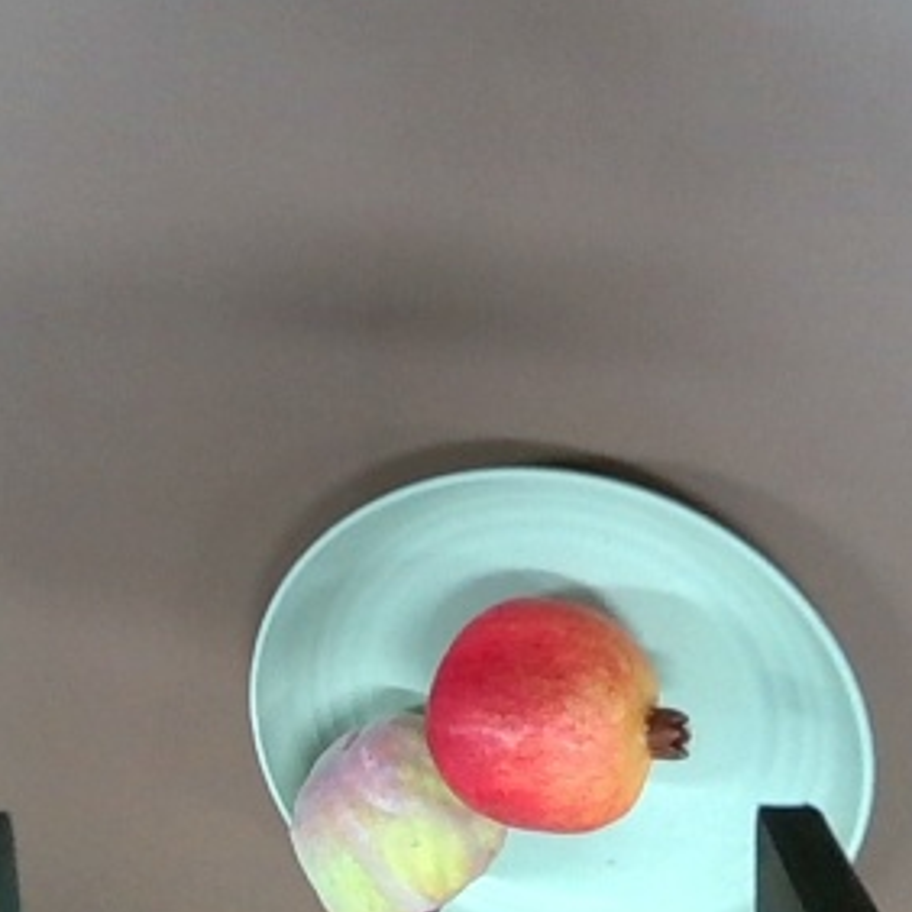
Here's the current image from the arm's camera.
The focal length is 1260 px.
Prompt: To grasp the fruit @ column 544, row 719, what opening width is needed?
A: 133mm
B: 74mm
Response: B: 74mm

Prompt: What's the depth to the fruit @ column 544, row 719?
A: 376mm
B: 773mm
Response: A: 376mm

